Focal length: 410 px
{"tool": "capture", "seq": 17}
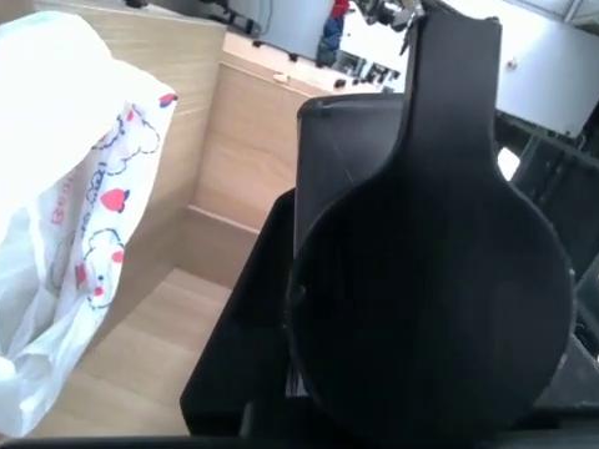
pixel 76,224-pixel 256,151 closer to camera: Pixel 76,224
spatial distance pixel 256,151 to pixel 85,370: 17in
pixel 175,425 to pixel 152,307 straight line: 9in
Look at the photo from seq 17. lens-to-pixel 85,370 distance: 23in
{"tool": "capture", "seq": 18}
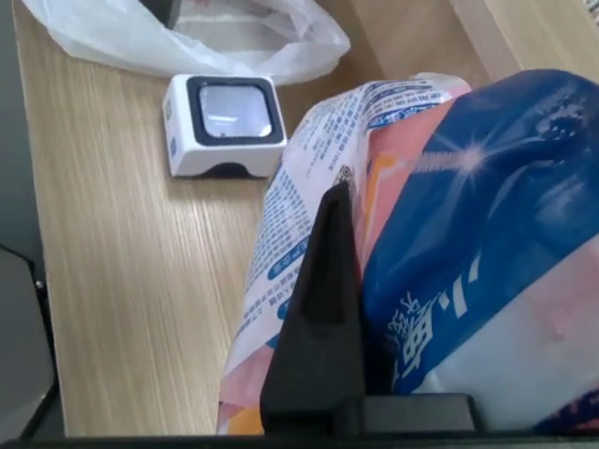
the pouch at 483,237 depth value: 2in
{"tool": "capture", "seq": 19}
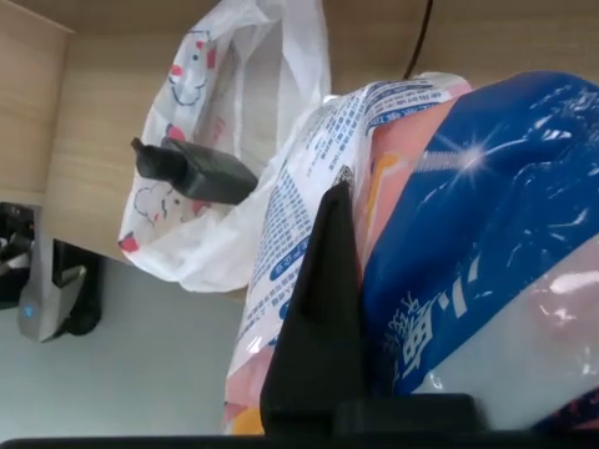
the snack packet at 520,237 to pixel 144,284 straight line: 68in
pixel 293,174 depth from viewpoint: 6in
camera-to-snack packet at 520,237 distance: 2in
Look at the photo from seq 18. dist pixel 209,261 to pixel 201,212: 2in
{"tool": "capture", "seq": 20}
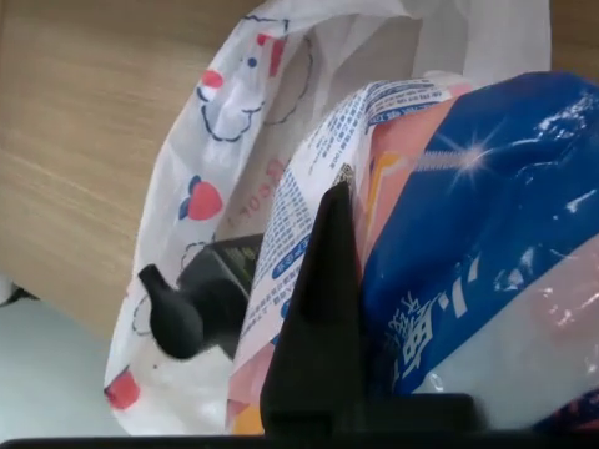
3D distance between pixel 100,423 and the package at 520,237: 67in
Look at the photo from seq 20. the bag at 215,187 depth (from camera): 11in
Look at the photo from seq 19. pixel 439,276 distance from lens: 3in
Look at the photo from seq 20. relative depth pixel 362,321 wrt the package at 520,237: 1in
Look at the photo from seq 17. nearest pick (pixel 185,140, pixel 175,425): Pixel 175,425
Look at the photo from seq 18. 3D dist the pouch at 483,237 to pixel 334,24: 21in
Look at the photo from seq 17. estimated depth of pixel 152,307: 29in
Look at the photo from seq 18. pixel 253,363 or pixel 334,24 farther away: Pixel 334,24
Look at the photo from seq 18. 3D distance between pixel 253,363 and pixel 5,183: 45in
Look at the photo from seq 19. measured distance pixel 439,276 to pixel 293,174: 3in
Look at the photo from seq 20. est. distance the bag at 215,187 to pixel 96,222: 7in
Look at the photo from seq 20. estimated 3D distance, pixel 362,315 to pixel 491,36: 6in
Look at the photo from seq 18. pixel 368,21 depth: 25in
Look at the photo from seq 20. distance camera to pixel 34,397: 64in
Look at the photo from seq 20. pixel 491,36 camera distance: 7in
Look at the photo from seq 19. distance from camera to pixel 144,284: 64in
